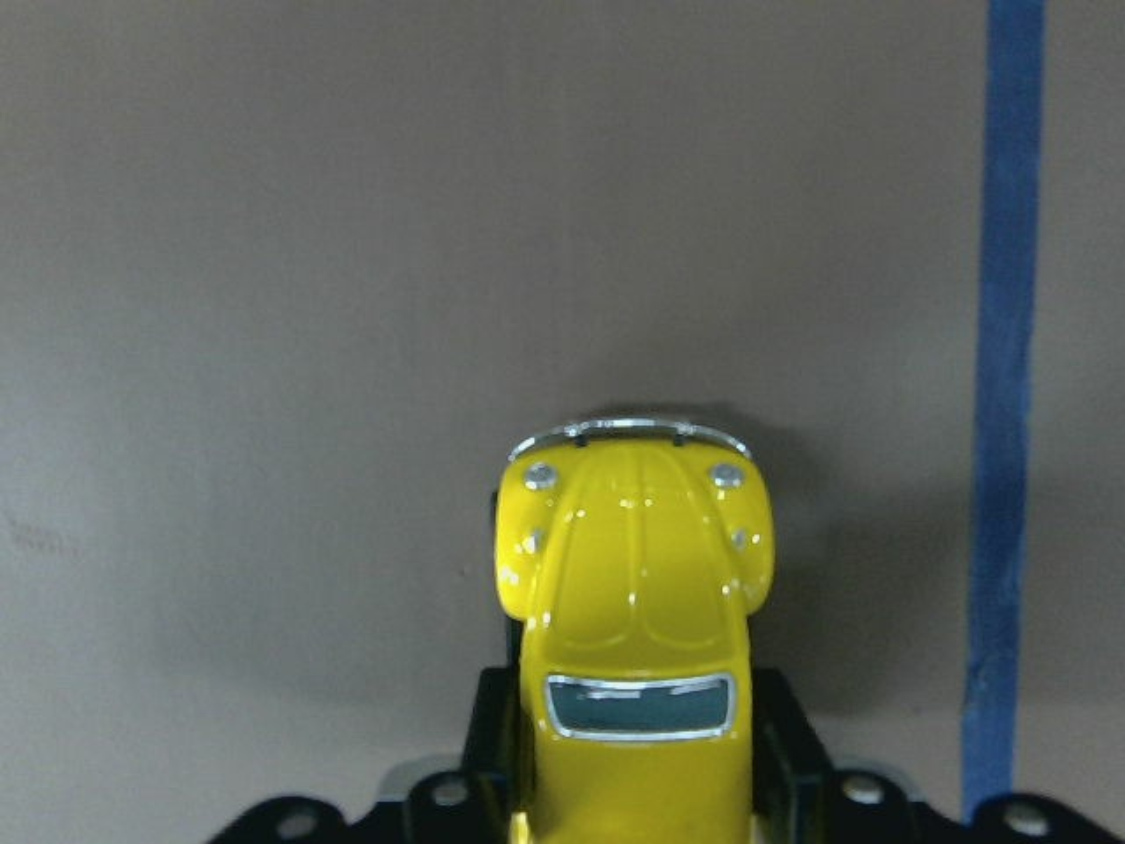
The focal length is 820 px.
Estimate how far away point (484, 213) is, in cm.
15.4
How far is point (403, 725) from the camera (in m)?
0.17
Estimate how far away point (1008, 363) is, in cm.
15.5
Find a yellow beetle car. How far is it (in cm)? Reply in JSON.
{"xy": [635, 526], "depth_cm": 13.0}
